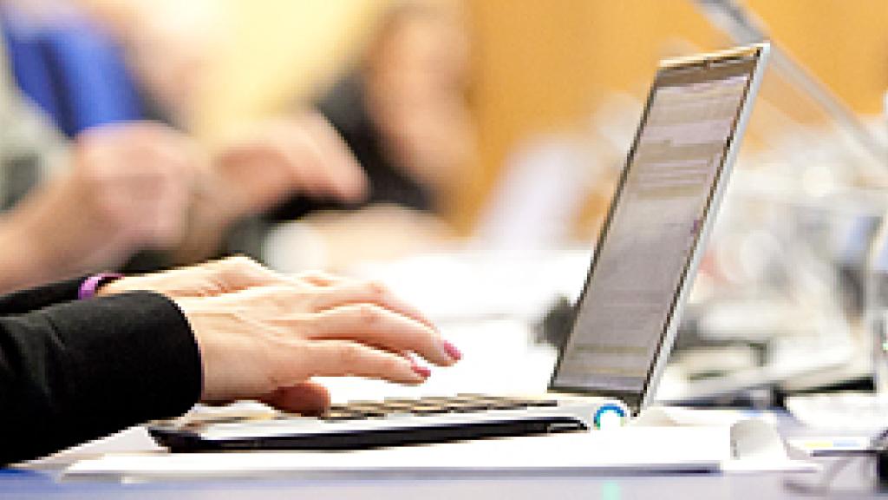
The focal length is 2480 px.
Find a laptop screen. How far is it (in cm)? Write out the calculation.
Position in the image: (653, 226)
Opposite edges: (594, 390), (716, 62)
Apparent span = √((716 - 594)² + (390 - 62)²) = 350 px
Real span ≈ 16.6 cm
Distance = focal length × real span / apparent span = 2480 × 16.6 / 350 = 117.6 cm
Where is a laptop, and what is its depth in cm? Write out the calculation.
Position in the image: (605, 301)
Opposite edges: (175, 449), (766, 57)
Apparent span = √((766 - 175)² + (449 - 57)²) = 709 px
Real span ≈ 32.8 cm
Distance = focal length × real span / apparent span = 2480 × 32.8 / 709 = 114.7 cm
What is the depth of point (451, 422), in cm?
106.4
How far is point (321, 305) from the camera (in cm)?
113.1
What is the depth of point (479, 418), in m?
1.064
